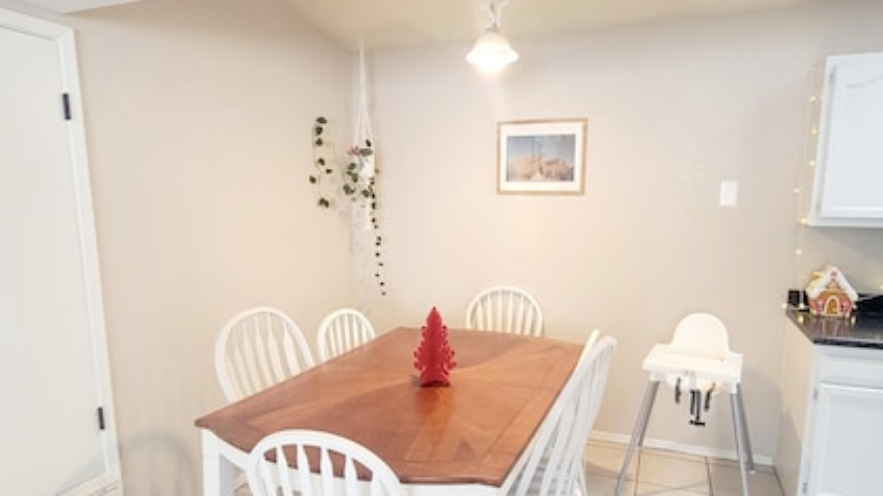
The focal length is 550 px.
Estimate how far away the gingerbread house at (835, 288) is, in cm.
254.3
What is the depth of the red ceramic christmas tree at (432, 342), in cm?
197.9
